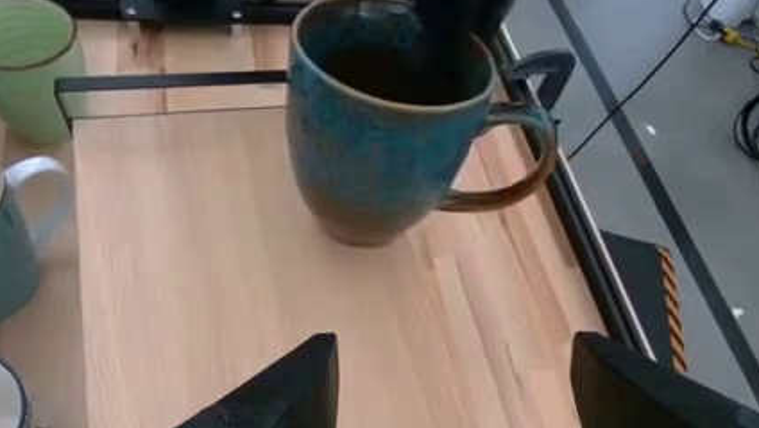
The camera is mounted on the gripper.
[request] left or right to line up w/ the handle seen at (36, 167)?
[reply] Left.
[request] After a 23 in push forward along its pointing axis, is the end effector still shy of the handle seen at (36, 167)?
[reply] No.
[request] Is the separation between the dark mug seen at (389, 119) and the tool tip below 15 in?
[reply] Yes.
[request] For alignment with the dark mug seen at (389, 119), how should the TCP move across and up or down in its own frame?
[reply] 0.8 in left; 0.9 in up.
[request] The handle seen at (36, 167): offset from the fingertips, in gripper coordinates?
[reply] 10.6 in left; 1.1 in down; 11.8 in forward.
